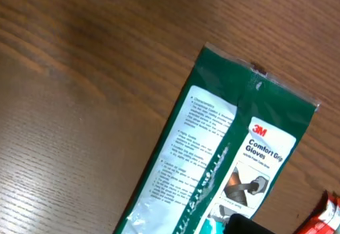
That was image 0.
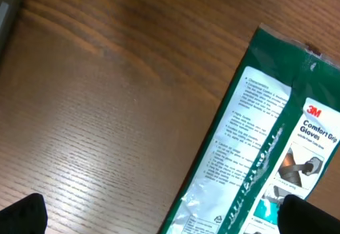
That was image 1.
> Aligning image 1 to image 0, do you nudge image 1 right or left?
left
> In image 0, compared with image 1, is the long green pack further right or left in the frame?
left
